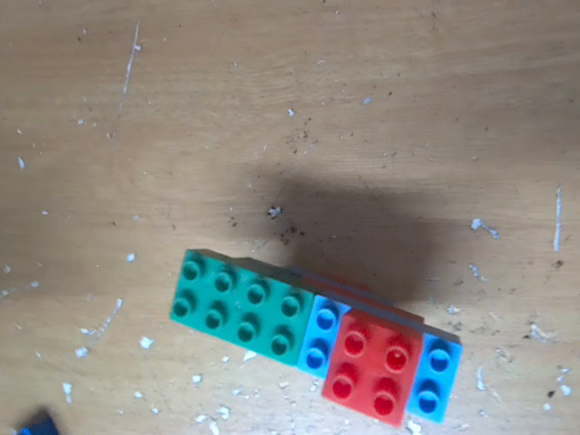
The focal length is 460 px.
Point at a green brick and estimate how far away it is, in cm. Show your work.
Location: (239, 304)
Opposite edges: (179, 280), (306, 325)
Size in the image = √((306 − 179)² + (325 − 280)²) = 135 px
Real size ≈ 6.0 cm
Distance from the camera = focal length × real size / size in the image = 460 × 6.0 / 135 = 20.4 cm
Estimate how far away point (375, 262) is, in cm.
26.3
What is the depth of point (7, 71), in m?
0.323
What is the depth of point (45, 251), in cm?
31.3
